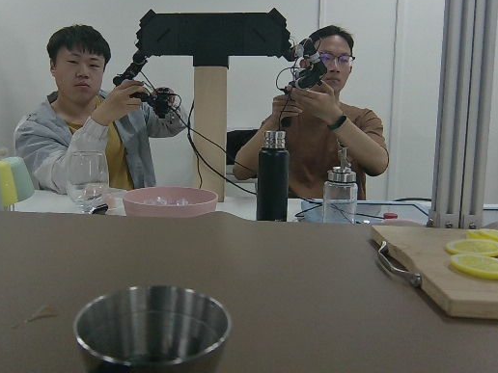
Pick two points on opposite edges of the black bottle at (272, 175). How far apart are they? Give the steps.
Actual size ≈ 6.7 cm
Edge pixels: (258, 175), (288, 176)
Size in the image = √((288 - 258)² + (176 - 175)²) = 30 px
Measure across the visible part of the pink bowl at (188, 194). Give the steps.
Actual size ≈ 18.0 cm
Edge pixels: (123, 200), (216, 203)
Size in the image = √((216 - 123)² + (203 - 200)²) = 93 px
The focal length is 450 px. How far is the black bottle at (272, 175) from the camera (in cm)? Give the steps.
Distance = focal length · actual size / size in the image = 450 · 6.7 / 30 = 100.5 cm
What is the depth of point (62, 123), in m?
1.54
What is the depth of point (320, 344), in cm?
34.2
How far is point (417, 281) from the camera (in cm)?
44.5
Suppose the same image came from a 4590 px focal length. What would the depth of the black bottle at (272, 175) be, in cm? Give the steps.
Distance = focal length · actual size / size in the image = 4590 · 6.7 / 30 = 1025.1 cm
